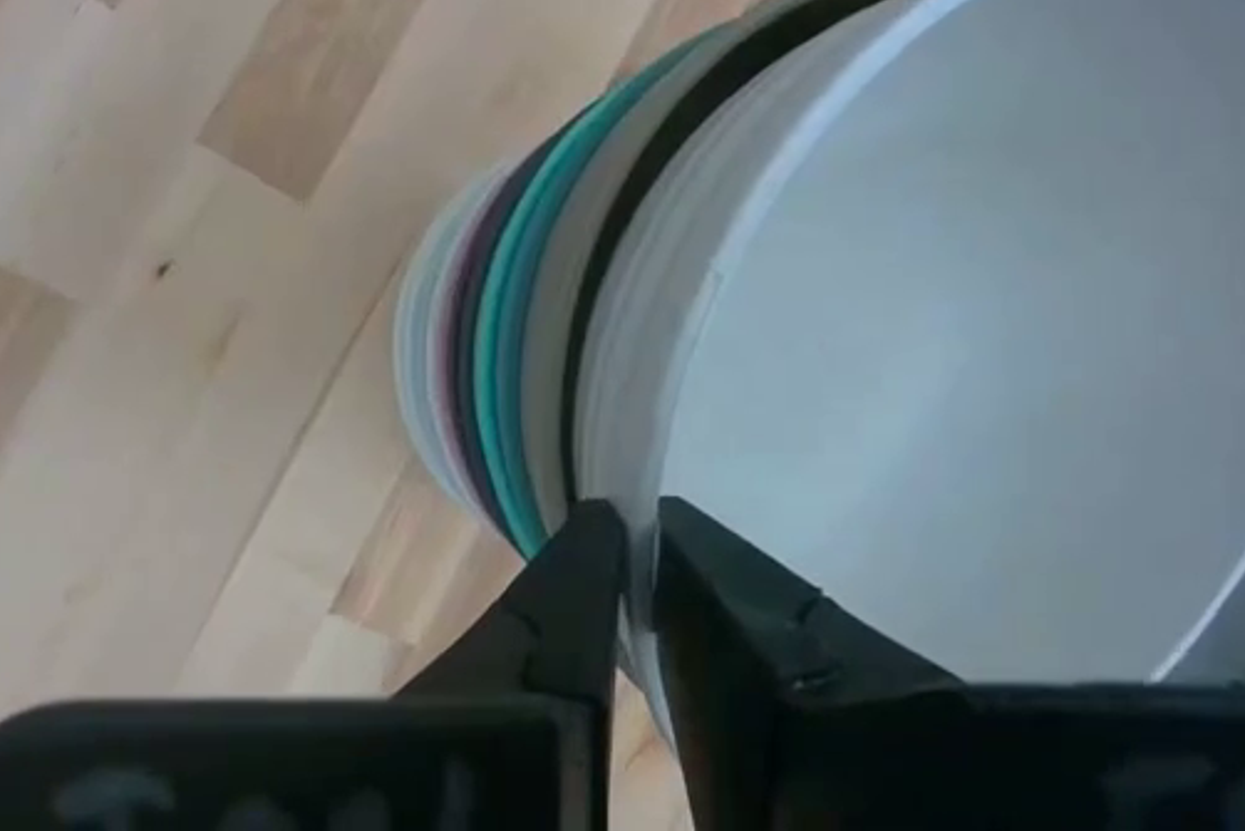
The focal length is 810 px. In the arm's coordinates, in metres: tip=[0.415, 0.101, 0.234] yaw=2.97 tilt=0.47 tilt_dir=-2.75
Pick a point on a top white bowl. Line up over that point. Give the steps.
Top white bowl: pixel (993, 338)
Going straight down, the gripper lands at: (339, 370)
Gap right in the image ≈ 0.115 m
Gap up in the image ≈ 0.022 m
Image right, in the arm's axes = (cos(yaw), sin(yaw)) = (cos(2.97), sin(2.97)) = (-0.985, 0.171)
Image up, in the arm's axes = (-sin(yaw), cos(yaw)) = (-0.171, -0.985)
Move = gap right * image right + gap up * image up = 0.115 * (-0.985, 0.171) + 0.022 * (-0.171, -0.985) = (-0.117, -0.002) m
New position = tip + move = (0.415, 0.101) + (-0.117, -0.002) = (0.298, 0.099) m
Distance to move = sqrt((-0.117)^2 + (-0.002)^2) = 0.117 m
Lined up to begin with (within 0.02 m)? 0.117 >= 0.02, so no
